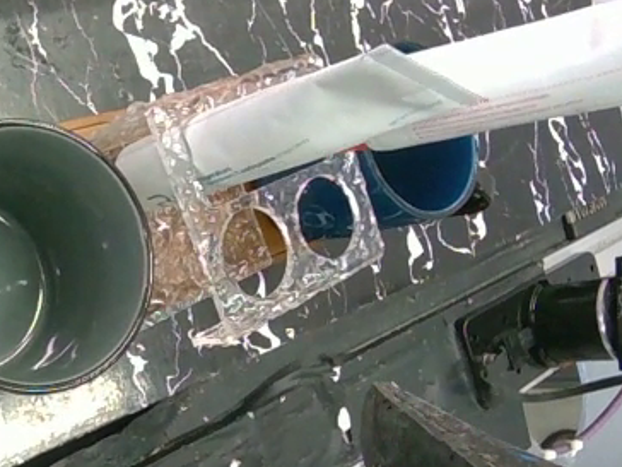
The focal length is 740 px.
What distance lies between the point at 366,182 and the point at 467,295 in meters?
0.253

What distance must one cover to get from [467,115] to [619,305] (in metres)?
0.346

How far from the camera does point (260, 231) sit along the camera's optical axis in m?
0.313

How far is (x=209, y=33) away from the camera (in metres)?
0.450

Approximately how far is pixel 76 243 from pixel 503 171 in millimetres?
438

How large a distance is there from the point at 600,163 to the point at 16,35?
0.568 metres

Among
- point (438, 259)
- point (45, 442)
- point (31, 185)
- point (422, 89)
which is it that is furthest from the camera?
point (438, 259)

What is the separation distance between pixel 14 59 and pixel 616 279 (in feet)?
1.410

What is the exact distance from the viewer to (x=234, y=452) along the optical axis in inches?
16.25

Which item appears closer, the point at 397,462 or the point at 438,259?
the point at 397,462

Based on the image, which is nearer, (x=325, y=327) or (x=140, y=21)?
(x=140, y=21)

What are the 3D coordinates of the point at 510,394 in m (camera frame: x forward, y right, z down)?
(0.594, 0.147, 0.123)

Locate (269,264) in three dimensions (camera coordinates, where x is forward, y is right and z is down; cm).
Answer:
(31.2, -1.8, 1.3)

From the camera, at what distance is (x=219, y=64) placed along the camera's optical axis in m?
0.451

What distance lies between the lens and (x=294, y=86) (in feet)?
0.822

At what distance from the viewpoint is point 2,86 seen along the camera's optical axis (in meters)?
0.349

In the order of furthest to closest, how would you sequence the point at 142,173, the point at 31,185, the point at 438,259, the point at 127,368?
the point at 438,259 → the point at 127,368 → the point at 142,173 → the point at 31,185

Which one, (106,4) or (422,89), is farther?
(106,4)

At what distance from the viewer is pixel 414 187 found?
0.423 m

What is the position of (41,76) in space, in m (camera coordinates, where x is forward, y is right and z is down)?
(0.366, -0.136, -0.081)

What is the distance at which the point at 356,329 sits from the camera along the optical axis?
1.637ft

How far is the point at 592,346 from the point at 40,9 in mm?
443

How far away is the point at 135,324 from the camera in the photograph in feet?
0.814
